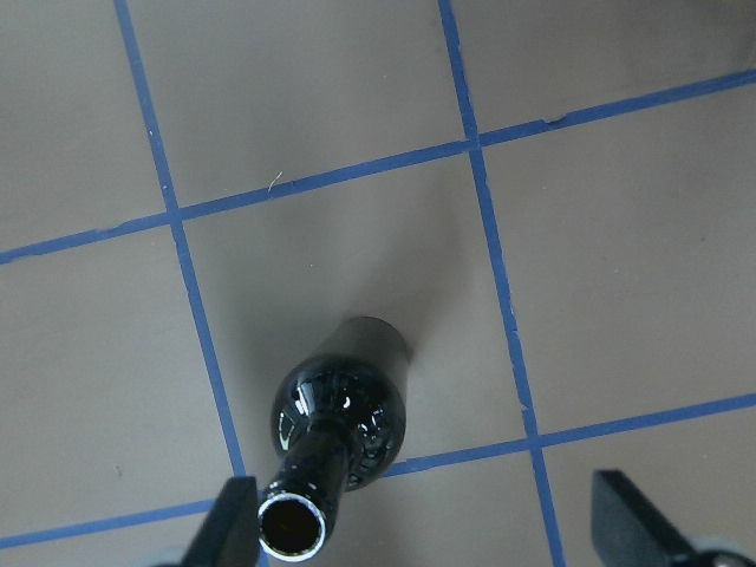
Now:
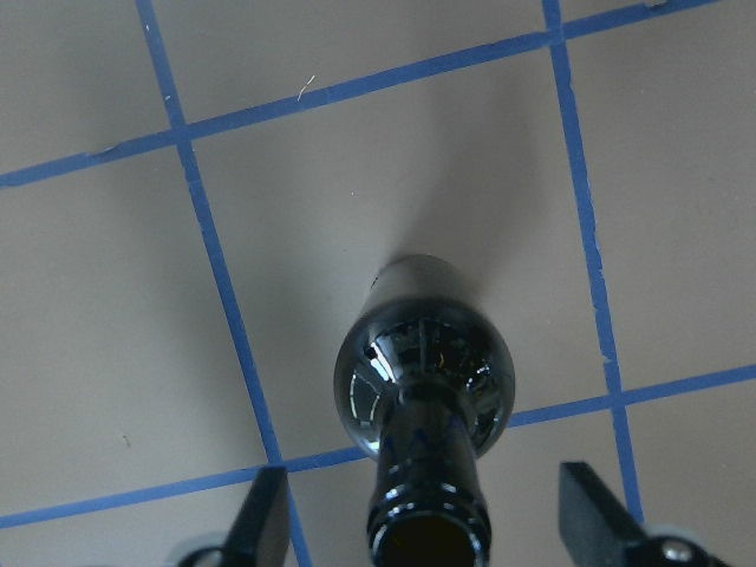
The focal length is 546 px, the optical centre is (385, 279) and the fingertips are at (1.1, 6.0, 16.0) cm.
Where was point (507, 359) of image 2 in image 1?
[398, 405]
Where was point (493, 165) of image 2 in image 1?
[425, 245]
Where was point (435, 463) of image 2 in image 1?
[310, 472]
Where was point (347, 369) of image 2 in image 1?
[279, 408]
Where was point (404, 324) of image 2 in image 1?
[324, 374]
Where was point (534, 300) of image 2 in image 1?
[461, 355]
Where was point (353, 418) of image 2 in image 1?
[282, 449]
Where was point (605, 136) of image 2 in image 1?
[515, 223]
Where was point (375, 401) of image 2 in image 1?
[290, 430]
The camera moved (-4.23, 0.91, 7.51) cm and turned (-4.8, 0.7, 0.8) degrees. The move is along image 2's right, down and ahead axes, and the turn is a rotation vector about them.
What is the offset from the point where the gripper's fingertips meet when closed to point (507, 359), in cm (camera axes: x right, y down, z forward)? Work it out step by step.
Match in image 1: (398, 405)
Lens distortion: small
Corrected for the turn = (398, 405) rotated by (4.8, -0.7, -0.8) degrees = (393, 357)
Parallax in x = 393 - 507 = -114 px
Pixels from centre = 393 - 385 = 8 px
Depth = (focal length · move right - pixels from centre · move ahead) / parallax = (546 · (-4.23) - 8 · 7.51) / (-114) = (-2309.58 - 60.08) / (-114) = -2369.66 / (-114) = 20.8 cm
Right of the camera = (x - centre x) · depth / focal length = (507 - 385) · 20.8 / 546 = 4.6 cm
Down from the camera = (y - centre y) · depth / focal length = (359 - 279) · 20.8 / 546 = 3.0 cm
From the fingertips = (right, down, depth) - fingertips = (4.6, 3.0, 20.8) - (1.1, 6.0, 16.0) = (3.5, -3.0, 4.8) cm
Is that point where the fingertips would close? no
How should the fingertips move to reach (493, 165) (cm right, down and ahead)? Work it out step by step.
Match in image 1: (425, 245)
Lens distortion: small
Corrected for the turn = (425, 245) rotated by (4.8, -0.7, -0.8) degrees = (418, 198)
Parallax in x = 418 - 493 = -75 px
Pixels from centre = 418 - 385 = 33 px
Depth = (focal length · move right - pixels from centre · move ahead) / parallax = (546 · (-4.23) - 33 · 7.51) / (-75) = (-2309.58 - 247.83) / (-75) = -2557.41 / (-75) = 34.1 cm
Right of the camera = (x - centre x) · depth / focal length = (493 - 385) · 34.1 / 546 = 6.7 cm
Down from the camera = (y - centre y) · depth / focal length = (165 - 279) · 34.1 / 546 = -7.1 cm
From the fingertips = (right, down, depth) - fingertips = (6.7, -7.1, 34.1) - (1.1, 6.0, 16.0) = (5.6, -13.1, 18.1) cm
Is that point where the fingertips would close? no
